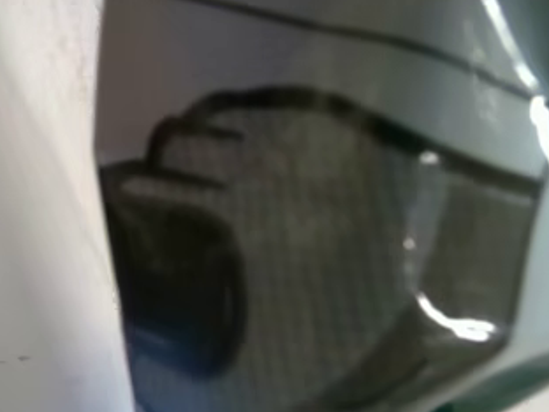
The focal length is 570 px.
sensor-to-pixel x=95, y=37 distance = 28 centimeters
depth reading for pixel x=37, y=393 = 26 centimeters
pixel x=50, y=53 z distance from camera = 29 centimeters
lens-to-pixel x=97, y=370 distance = 26 centimeters
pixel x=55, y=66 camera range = 28 centimeters
